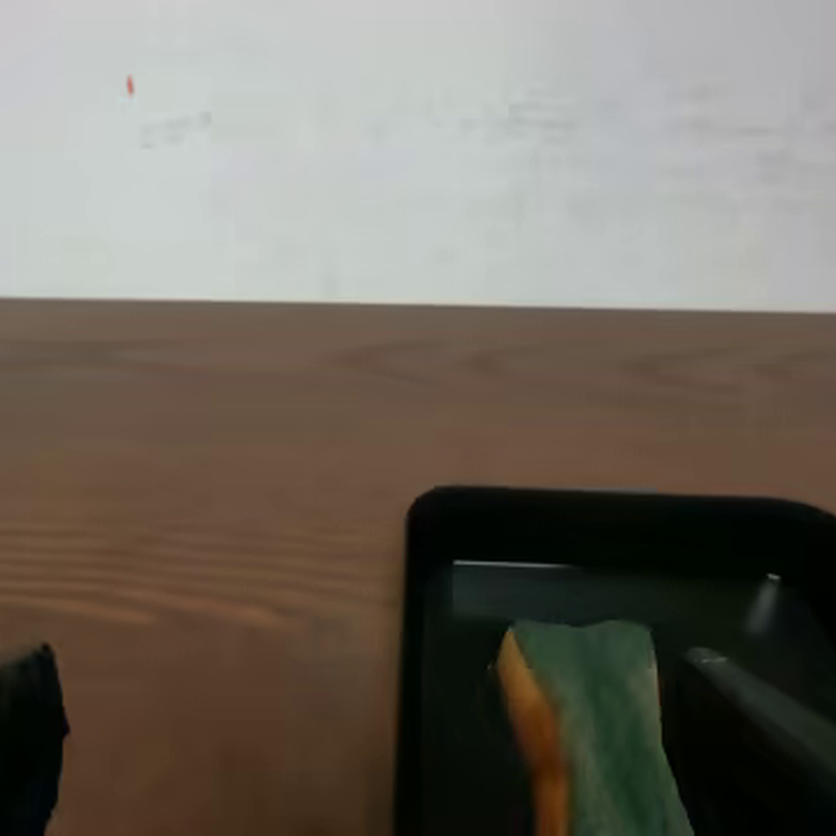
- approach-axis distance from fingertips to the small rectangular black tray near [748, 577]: 7.9 inches
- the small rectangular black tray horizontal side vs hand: right
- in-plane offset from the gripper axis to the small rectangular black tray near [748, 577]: 6.8 inches to the right; 5.5 inches down
